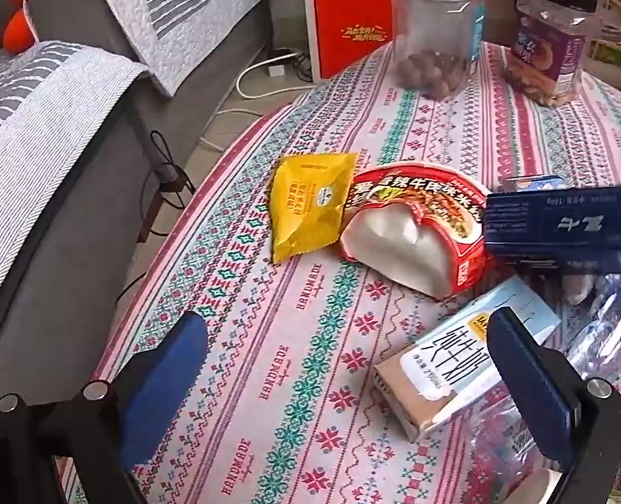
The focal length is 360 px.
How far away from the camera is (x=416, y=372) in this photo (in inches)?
7.56

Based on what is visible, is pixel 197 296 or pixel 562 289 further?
pixel 197 296

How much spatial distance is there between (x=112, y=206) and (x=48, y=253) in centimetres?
15.9

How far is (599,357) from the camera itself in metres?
0.190

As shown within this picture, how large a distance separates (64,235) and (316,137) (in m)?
0.379

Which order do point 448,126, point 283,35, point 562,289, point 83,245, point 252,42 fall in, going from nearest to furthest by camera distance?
point 562,289, point 448,126, point 83,245, point 252,42, point 283,35

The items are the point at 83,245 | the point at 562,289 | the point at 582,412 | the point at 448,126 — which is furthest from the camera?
the point at 83,245

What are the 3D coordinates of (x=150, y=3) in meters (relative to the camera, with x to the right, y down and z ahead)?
(-0.306, -0.434, 0.491)

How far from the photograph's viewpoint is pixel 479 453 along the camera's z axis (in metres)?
0.185

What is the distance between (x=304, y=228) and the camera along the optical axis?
0.297 m

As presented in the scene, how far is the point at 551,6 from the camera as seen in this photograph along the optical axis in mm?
282

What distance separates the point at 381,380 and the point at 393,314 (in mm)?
67

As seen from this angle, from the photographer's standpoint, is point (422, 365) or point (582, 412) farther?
point (422, 365)

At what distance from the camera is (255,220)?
322mm

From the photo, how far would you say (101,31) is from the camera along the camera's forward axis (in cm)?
42.4

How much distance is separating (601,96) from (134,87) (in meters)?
0.771

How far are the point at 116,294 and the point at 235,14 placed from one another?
0.751 meters

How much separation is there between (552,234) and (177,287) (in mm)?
281

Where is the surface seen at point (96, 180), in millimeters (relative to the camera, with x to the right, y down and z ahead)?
(-340, -102, 490)

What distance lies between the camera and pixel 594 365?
191 millimetres

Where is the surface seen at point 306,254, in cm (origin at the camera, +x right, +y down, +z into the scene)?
(-0.3, 0.2, 29.6)

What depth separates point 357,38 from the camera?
0.856m

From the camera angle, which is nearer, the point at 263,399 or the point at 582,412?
the point at 582,412
